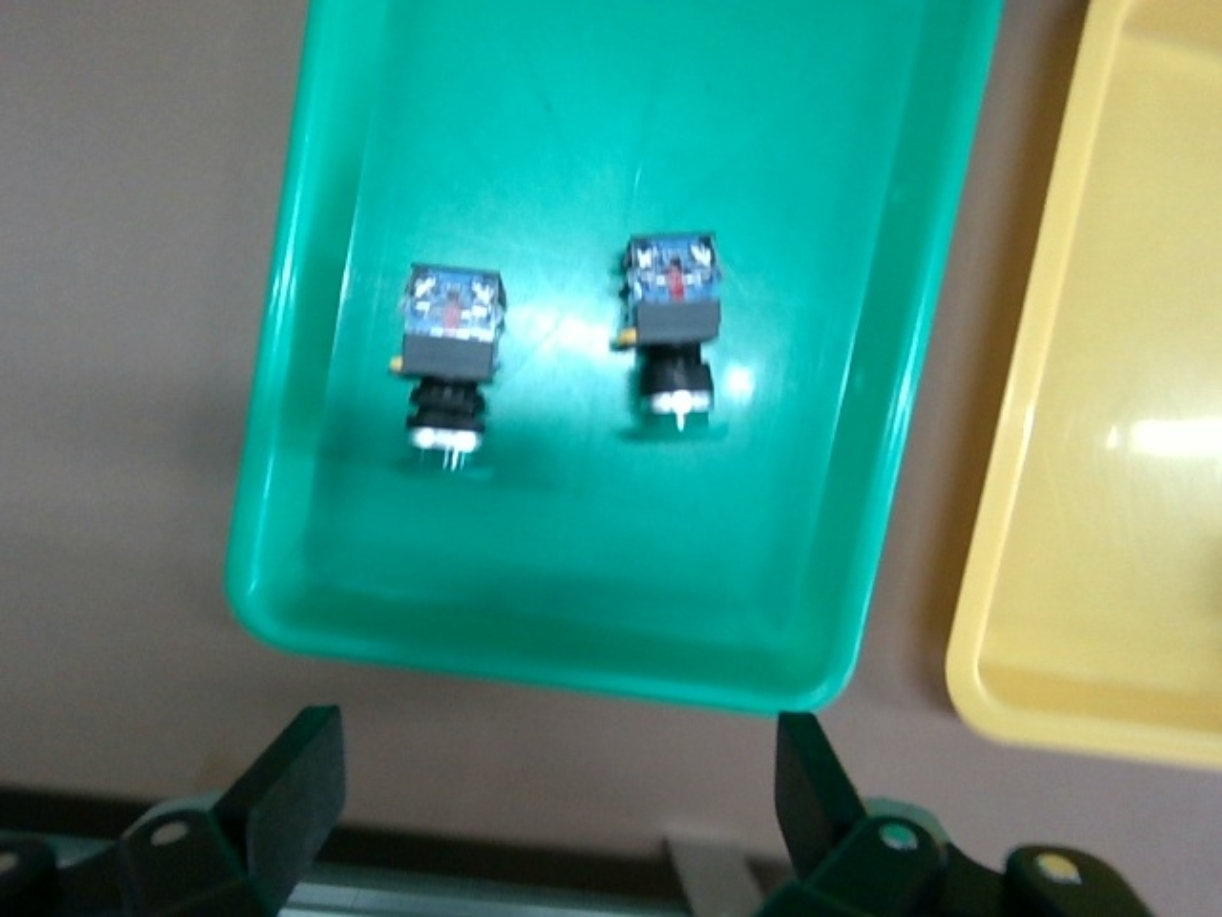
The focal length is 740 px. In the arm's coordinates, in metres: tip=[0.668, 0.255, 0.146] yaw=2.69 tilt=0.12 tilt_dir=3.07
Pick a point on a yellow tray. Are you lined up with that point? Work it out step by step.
Yellow tray: at (1089, 619)
Spot straight below the gripper: (546, 579)
Error right in the picture ≈ 0.252 m
Error up in the picture ≈ -0.030 m
Picture right, in the arm's axes = (cos(yaw), sin(yaw)) = (cos(2.69), sin(2.69)) = (-0.900, 0.436)
Picture up, in the arm's axes = (-sin(yaw), cos(yaw)) = (-0.436, -0.900)
Move = error right * picture right + error up * picture up = 0.252 * (-0.900, 0.436) + (-0.030) * (-0.436, -0.900) = (-0.214, 0.137) m
Target = tip + move = (0.668, 0.255) + (-0.214, 0.137) = (0.454, 0.392) m
Distance to move = sqrt((-0.214)^2 + 0.137^2) = 0.254 m
Lined up (within 0.02 m)? 0.254 >= 0.02, so no
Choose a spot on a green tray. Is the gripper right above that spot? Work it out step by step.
Green tray: at (617, 553)
Spot straight below the gripper: (546, 579)
Error right in the picture ≈ 0.030 m
Error up in the picture ≈ 0.010 m
Picture right, in the arm's axes = (cos(yaw), sin(yaw)) = (cos(2.69), sin(2.69)) = (-0.900, 0.436)
Picture up, in the arm's axes = (-sin(yaw), cos(yaw)) = (-0.436, -0.900)
Move = error right * picture right + error up * picture up = 0.030 * (-0.900, 0.436) + 0.010 * (-0.436, -0.900) = (-0.031, 0.004) m
Target = tip + move = (0.668, 0.255) + (-0.031, 0.004) = (0.637, 0.259) m
Distance to move = sqrt((-0.031)^2 + 0.004^2) = 0.031 m
Lined up (within 0.02 m)? 0.031 >= 0.02, so no
